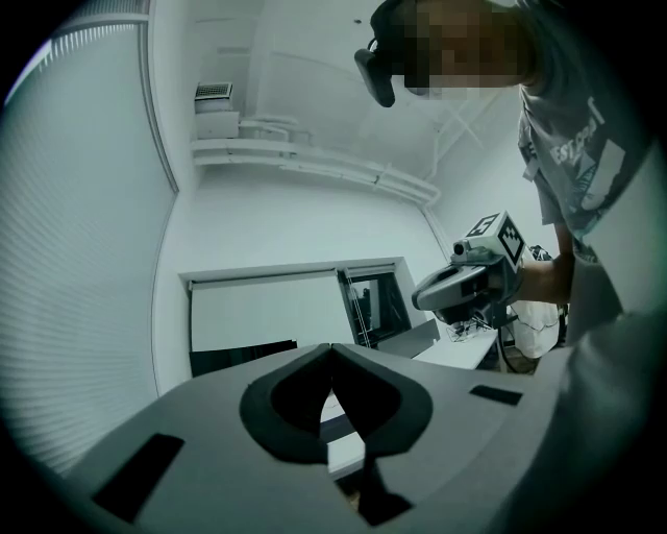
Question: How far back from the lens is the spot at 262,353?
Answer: 75 cm

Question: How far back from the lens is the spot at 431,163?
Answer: 215 cm

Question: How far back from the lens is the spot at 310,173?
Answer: 186 cm

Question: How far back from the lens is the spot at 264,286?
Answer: 123 cm

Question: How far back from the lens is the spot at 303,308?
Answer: 127 cm

